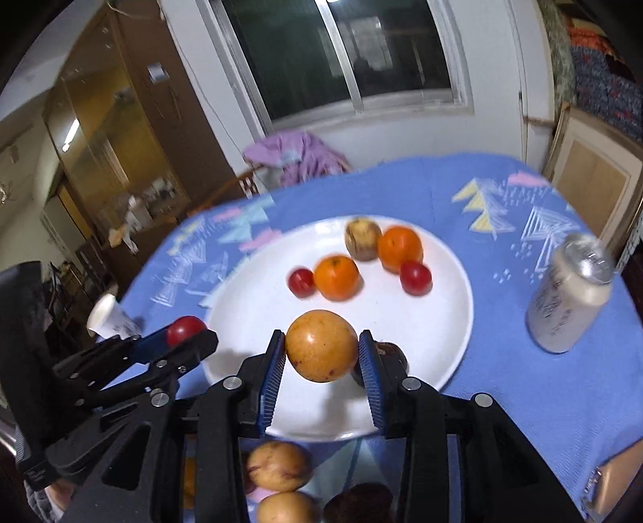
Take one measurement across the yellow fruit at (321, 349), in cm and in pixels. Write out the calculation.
Real size ~ 3.7 cm
Edge pixels: (321, 309), (321, 382)
Apparent size = 382 - 309 = 73 px
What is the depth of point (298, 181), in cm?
100.6
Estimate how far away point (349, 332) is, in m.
0.119
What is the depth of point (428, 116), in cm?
93.2
